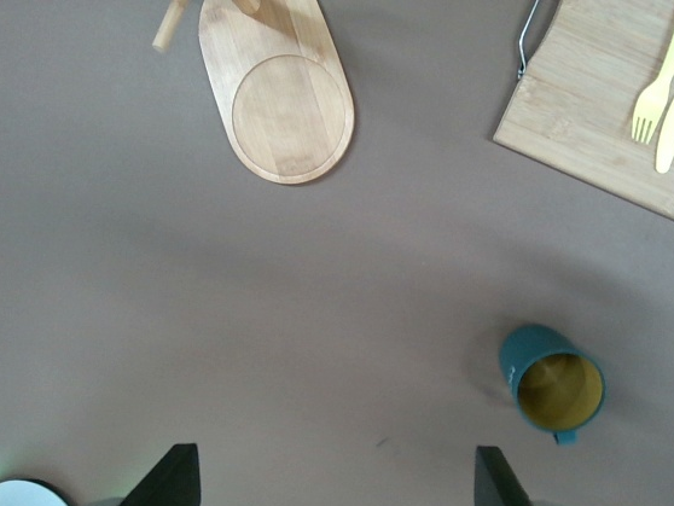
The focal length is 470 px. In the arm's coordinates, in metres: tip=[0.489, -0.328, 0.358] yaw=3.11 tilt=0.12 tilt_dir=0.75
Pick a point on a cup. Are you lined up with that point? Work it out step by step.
Cup: at (553, 377)
Going straight down, the gripper lands at: (385, 294)
Error right in the picture ≈ 0.182 m
Error up in the picture ≈ -0.090 m
Picture right, in the arm's axes = (cos(yaw), sin(yaw)) = (cos(3.11), sin(3.11)) = (-1.000, 0.032)
Picture up, in the arm's axes = (-sin(yaw), cos(yaw)) = (-0.032, -1.000)
Move = error right * picture right + error up * picture up = 0.182 * (-1.000, 0.032) + (-0.090) * (-0.032, -1.000) = (-0.179, 0.096) m
New position = tip + move = (0.489, -0.328) + (-0.179, 0.096) = (0.310, -0.232) m
Distance to move = sqrt((-0.179)^2 + 0.096^2) = 0.203 m
Lined up (within 0.02 m)? 0.203 >= 0.02, so no
